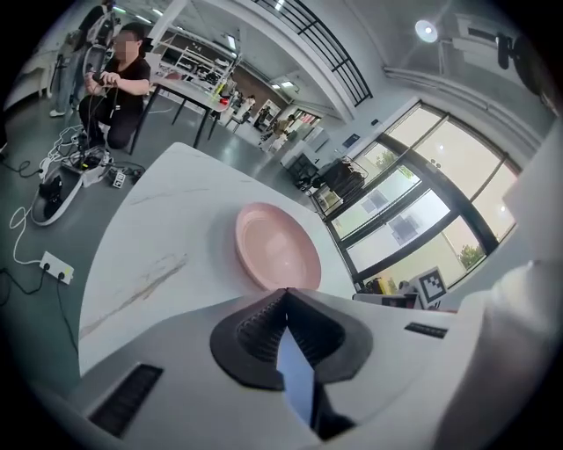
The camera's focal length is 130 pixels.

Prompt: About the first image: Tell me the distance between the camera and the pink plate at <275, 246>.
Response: 0.33 m

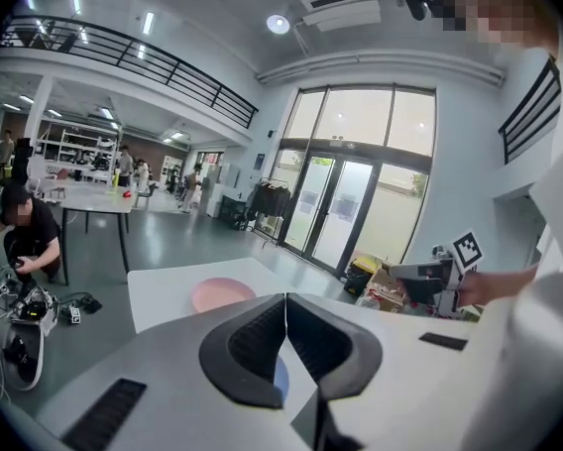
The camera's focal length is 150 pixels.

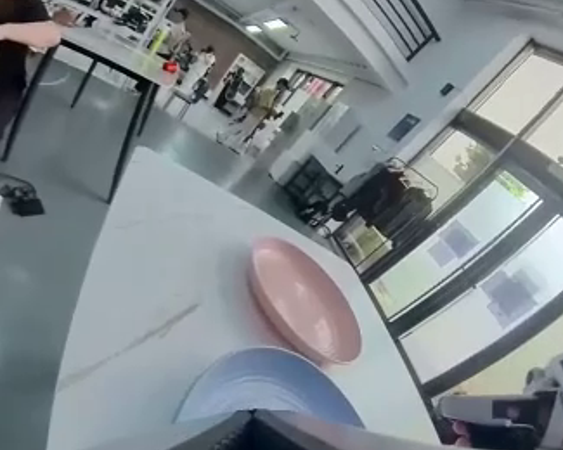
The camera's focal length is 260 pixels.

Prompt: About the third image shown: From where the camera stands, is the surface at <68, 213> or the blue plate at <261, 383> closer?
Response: The blue plate at <261, 383>

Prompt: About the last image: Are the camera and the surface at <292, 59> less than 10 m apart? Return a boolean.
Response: True

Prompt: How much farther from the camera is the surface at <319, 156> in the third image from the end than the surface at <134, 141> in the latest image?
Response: 1.53 m

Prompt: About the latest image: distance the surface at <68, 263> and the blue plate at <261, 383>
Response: 1.12 m

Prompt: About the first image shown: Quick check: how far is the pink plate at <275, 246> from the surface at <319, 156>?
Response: 4.14 m

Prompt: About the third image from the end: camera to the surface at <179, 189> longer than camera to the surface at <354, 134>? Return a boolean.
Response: False

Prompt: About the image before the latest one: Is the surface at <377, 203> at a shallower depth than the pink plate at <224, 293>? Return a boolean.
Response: False

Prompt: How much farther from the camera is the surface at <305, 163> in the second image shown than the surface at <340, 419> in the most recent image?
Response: 3.14 m

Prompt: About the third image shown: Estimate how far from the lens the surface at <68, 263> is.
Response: 0.90 m

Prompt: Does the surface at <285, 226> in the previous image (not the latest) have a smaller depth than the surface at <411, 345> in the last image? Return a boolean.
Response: False

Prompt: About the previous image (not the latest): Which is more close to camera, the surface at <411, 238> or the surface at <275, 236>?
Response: The surface at <411, 238>

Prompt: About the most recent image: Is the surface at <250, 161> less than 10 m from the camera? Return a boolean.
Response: True

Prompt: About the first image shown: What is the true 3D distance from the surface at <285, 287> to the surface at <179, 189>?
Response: 0.30 m

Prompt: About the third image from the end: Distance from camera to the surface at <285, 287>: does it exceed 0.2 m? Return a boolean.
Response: True

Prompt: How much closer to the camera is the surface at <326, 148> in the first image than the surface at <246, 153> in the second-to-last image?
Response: 0.63 m

